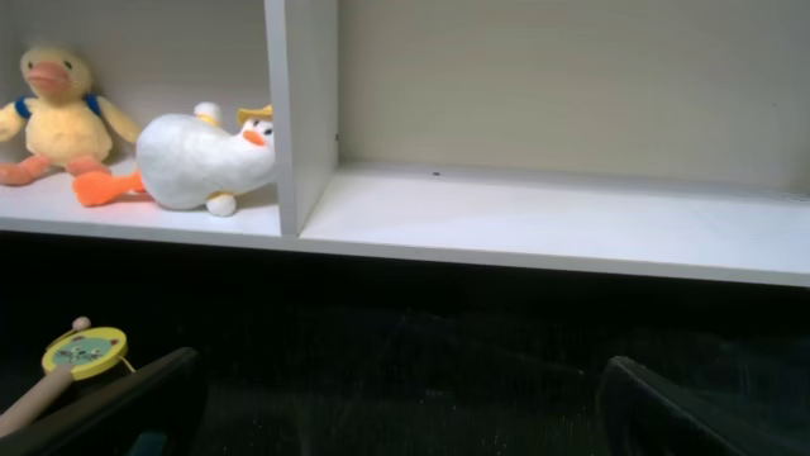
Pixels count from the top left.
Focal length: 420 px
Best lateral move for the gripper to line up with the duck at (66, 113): left.
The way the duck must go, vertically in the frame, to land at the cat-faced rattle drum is down.
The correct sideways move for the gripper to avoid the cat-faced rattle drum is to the right.
